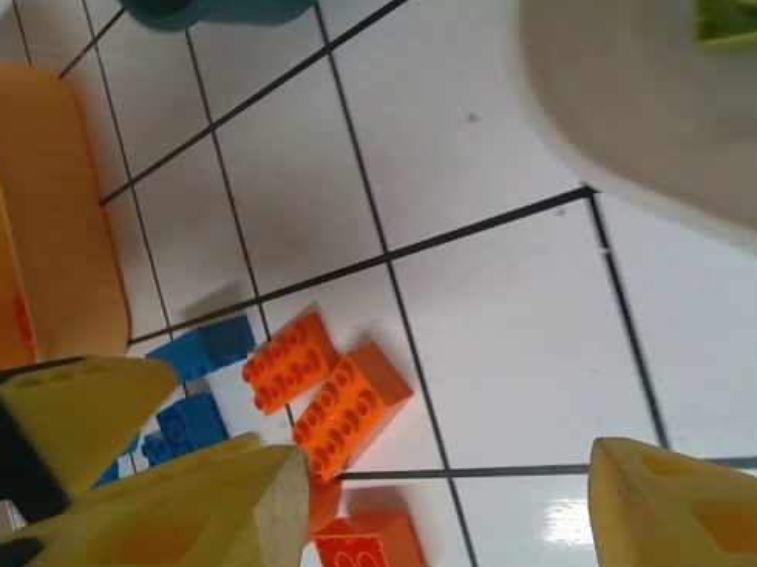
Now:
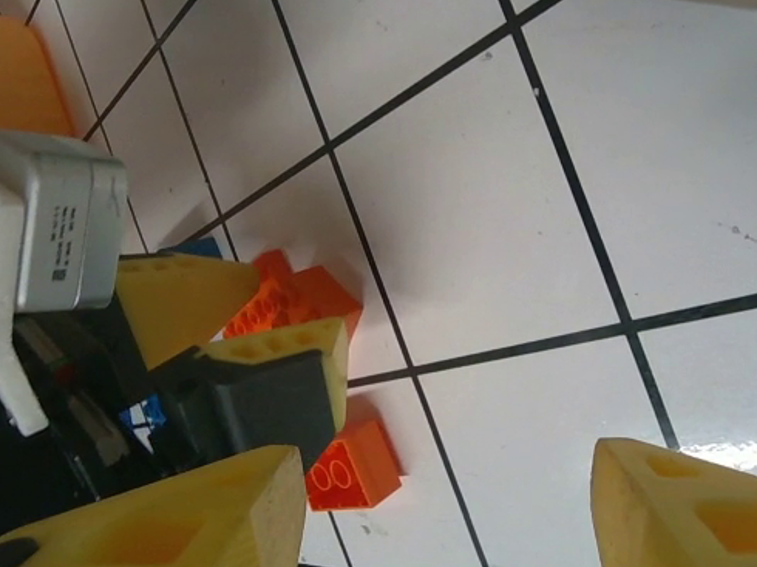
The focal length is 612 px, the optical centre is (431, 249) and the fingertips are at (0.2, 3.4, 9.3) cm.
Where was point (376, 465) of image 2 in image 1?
[402, 558]
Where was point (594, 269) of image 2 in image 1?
[643, 411]
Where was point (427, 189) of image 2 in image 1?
[485, 313]
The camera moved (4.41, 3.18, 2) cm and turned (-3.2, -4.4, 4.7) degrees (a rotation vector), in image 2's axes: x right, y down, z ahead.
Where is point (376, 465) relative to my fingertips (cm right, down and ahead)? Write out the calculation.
Same point in image 1: (402, 558)
Lens distortion: small
With the camera's turn undone = (402, 558) rotated by (3.2, 4.4, -4.7) degrees = (473, 516)
Disparity in x = 473 - 376 = 97 px
Pixels from centre = 473 - 431 = 42 px
Depth = (focal length × move right - pixels from centre × move ahead) / disparity = (612 × 4.41 - 42 × 2) / 97 = (2698.92 - 84) / 97 = 2614.92 / 97 = 27.0 cm
Right of the camera = (x - centre x) × depth / focal length = (376 - 431) × 27.0 / 612 = -2.4 cm
Down from the camera = (y - centre y) × depth / focal length = (465 - 249) × 27.0 / 612 = 9.5 cm
Offset = (right, down, depth) - fingertips = (-2.4, 9.5, 27.0) - (0.2, 3.4, 9.3) = (-2.6, 6.1, 17.7) cm
Would closing now pinch that exact spot? no
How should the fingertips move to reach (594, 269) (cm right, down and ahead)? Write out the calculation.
Same point in image 1: (643, 411)
Lens distortion: small
With the camera's turn undone = (643, 411) rotated by (3.2, 4.4, -4.7) degrees = (706, 359)
Disparity in x = 706 - 594 = 112 px
Pixels from centre = 706 - 431 = 275 px
Depth = (focal length × move right - pixels from centre × move ahead) / disparity = (612 × 4.41 - 275 × 2) / 112 = (2698.92 - 550) / 112 = 2148.92 / 112 = 19.2 cm
Right of the camera = (x - centre x) × depth / focal length = (594 - 431) × 19.2 / 612 = 5.1 cm
Down from the camera = (y - centre y) × depth / focal length = (269 - 249) × 19.2 / 612 = 0.6 cm
Offset = (right, down, depth) - fingertips = (5.1, 0.6, 19.2) - (0.2, 3.4, 9.3) = (4.9, -2.8, 9.9) cm
Would closing now pinch that exact spot? no
